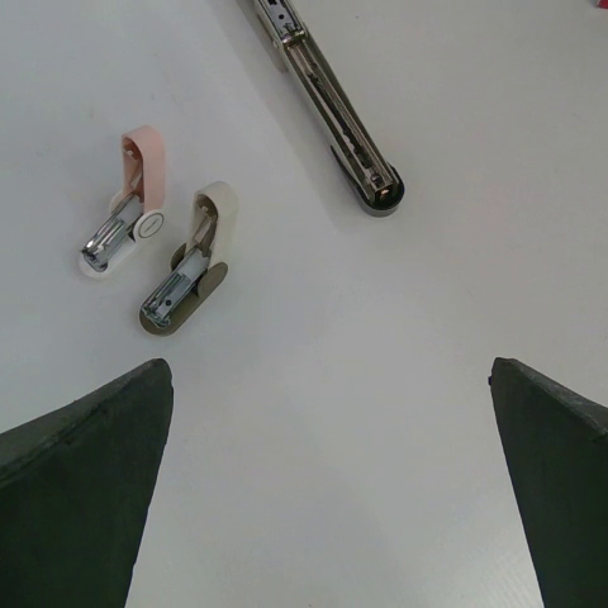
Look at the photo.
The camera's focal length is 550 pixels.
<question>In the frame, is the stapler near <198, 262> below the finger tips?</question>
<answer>nope</answer>
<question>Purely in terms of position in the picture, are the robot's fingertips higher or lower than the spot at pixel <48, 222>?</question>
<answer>lower</answer>
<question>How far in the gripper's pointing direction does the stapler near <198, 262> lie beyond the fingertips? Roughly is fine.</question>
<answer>6 inches</answer>
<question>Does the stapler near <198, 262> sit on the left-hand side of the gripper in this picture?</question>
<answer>yep</answer>
